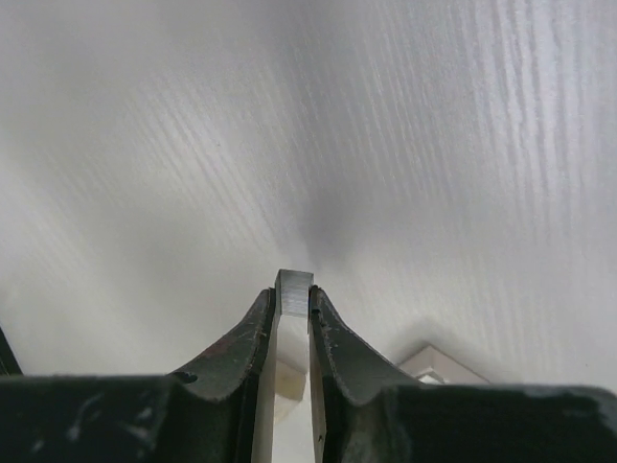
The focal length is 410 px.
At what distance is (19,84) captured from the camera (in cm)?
14.7

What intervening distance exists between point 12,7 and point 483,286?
192mm

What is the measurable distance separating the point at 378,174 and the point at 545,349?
0.353 ft

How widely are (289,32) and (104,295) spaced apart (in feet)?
0.495

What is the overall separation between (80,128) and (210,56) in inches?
2.38

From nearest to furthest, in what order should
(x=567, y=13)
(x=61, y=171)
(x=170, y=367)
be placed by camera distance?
(x=567, y=13) → (x=61, y=171) → (x=170, y=367)

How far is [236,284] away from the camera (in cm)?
18.0

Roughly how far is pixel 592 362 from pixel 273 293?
0.462ft

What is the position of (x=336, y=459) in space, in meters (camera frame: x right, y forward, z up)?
(0.004, 0.058, -0.033)

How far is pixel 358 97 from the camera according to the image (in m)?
0.130

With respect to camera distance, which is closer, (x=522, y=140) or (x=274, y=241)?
(x=522, y=140)

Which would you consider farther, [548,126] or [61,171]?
[61,171]

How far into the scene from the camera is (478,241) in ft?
0.493

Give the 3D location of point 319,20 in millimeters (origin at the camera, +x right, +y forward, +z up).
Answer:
(3, 121, 62)

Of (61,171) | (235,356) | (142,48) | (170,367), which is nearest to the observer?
(235,356)

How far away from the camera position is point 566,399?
32 mm

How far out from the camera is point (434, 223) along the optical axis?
14.9cm

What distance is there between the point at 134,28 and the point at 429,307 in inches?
5.84

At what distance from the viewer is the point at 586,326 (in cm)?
16.2

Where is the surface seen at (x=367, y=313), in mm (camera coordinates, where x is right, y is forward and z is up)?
(25, 177, -35)

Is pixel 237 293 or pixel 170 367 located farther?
pixel 170 367

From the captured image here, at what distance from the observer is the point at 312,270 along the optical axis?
0.169m

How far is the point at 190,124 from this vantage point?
5.68 inches
